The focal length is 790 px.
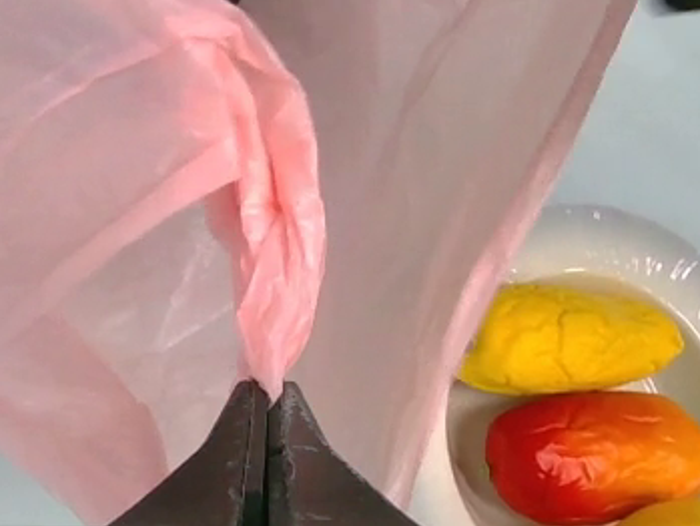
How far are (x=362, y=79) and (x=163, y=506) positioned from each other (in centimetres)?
30.4

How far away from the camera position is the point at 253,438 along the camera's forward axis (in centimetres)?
11.2

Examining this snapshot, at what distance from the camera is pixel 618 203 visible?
43.2 cm

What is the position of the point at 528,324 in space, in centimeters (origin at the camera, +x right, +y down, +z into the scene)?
(6.9, 2.4, 31.5)

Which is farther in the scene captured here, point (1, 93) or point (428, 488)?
point (428, 488)

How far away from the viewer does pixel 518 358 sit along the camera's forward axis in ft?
1.02

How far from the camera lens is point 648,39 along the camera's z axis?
1.542ft

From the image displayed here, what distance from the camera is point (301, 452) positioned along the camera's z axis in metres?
0.11

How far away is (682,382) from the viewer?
1.257 feet

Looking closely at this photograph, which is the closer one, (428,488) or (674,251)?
(428,488)

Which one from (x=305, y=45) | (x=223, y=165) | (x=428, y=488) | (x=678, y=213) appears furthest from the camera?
(x=678, y=213)

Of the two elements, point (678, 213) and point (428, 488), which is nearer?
point (428, 488)

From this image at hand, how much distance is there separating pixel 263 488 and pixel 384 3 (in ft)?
1.06

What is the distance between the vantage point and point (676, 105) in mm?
464

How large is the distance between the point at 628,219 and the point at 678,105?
11.8 cm

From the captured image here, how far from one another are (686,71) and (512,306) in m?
0.24

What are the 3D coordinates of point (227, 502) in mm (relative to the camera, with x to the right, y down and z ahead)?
(-14, 27, 87)

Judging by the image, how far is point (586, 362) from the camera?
325 millimetres

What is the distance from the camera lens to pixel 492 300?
1.047 feet

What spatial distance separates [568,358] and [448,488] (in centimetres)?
7.2

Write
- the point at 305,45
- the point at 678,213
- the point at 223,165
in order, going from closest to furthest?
the point at 223,165, the point at 305,45, the point at 678,213

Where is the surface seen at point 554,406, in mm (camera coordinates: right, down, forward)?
(84, 59, 332)
